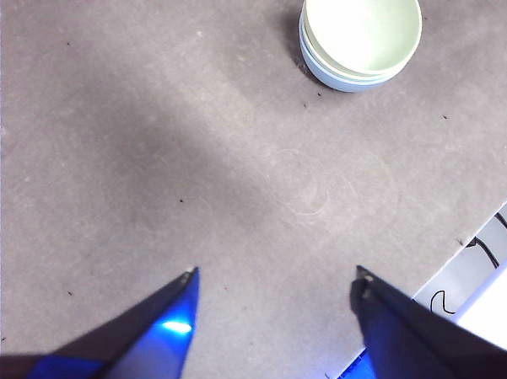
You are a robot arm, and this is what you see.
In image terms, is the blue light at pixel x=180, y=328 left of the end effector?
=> Yes
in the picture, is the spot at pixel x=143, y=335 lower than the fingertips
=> Yes
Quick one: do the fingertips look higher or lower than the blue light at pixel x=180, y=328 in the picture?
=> Higher
